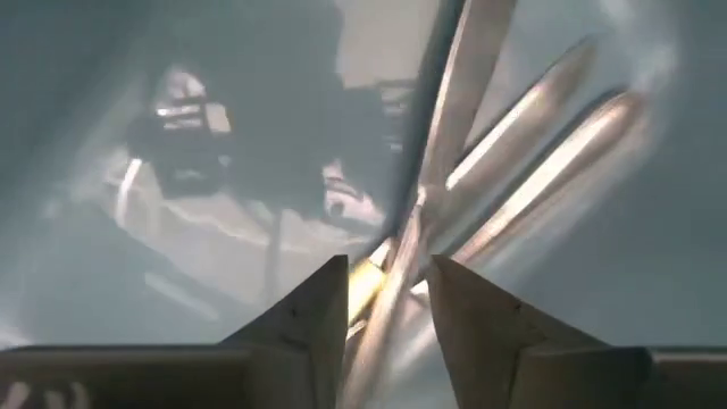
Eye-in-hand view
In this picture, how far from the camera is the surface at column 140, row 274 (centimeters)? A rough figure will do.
12cm
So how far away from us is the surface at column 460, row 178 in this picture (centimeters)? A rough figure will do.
12cm
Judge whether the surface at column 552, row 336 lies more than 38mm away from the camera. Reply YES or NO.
YES
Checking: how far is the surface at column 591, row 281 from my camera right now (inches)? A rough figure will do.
6in
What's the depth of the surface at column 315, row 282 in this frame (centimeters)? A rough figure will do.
8cm
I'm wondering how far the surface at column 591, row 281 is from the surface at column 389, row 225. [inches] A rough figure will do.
3in
